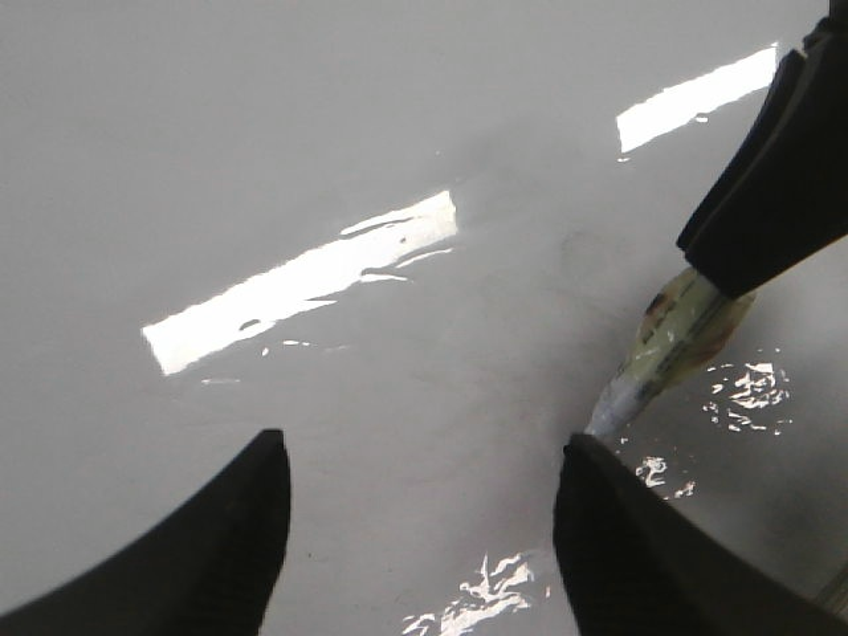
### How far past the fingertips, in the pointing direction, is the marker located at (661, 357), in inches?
Around 4.0 inches

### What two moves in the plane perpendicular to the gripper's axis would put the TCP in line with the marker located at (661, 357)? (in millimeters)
81 millimeters to the right, 26 millimeters down

